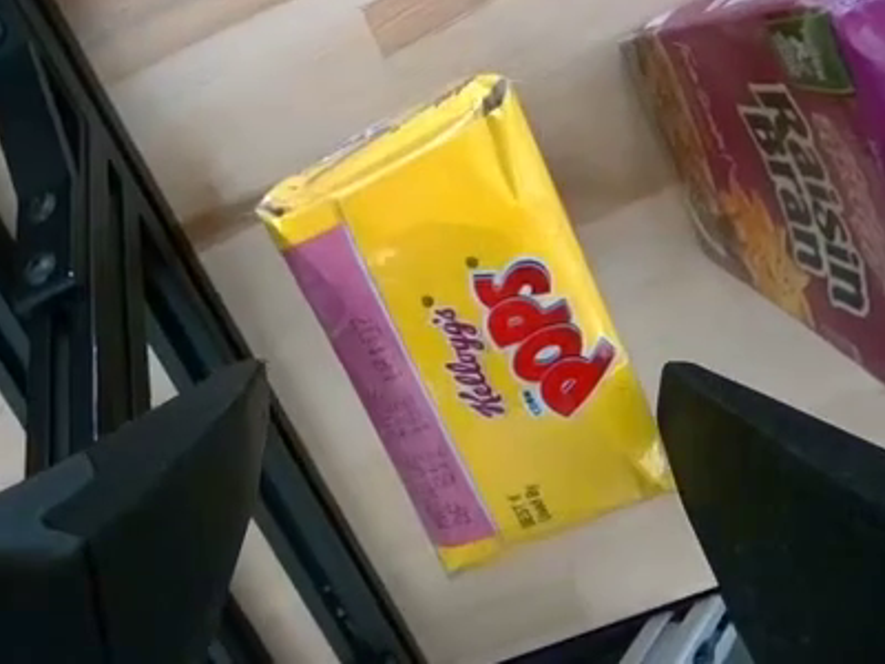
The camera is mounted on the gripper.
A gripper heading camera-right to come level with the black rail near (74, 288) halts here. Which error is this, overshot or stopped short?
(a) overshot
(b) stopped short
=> a
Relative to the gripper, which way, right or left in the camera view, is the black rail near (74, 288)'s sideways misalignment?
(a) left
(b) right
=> a
